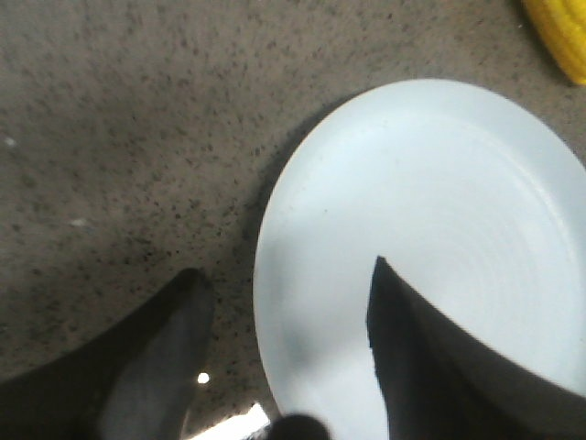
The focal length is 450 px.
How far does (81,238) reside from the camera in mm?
163

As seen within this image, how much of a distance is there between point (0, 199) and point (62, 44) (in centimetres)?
6.3

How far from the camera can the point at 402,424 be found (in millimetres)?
97

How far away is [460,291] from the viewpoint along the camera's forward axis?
0.671 ft

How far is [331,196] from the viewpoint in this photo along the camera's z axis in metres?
0.190

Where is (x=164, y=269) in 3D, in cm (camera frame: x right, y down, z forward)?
(-4.9, 2.6, 16.9)

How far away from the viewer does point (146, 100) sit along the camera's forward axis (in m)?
0.180

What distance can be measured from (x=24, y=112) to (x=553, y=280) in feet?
0.794

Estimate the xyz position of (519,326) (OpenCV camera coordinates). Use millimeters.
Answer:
(105, 59, 210)

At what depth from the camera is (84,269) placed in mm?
161

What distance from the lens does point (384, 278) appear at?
11.8 cm

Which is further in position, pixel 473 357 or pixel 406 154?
pixel 406 154

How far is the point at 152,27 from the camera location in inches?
7.34

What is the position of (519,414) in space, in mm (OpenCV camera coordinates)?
(31, 30, 62)

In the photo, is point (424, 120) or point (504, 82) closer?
point (424, 120)

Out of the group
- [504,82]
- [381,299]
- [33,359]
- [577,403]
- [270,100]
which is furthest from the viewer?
[504,82]

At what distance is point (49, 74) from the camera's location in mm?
170

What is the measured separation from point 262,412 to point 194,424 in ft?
0.082

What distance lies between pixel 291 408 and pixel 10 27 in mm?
174

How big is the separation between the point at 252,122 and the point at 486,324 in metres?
0.139

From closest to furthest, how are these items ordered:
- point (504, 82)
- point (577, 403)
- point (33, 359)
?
point (577, 403) < point (33, 359) < point (504, 82)

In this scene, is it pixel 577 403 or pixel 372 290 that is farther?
pixel 372 290
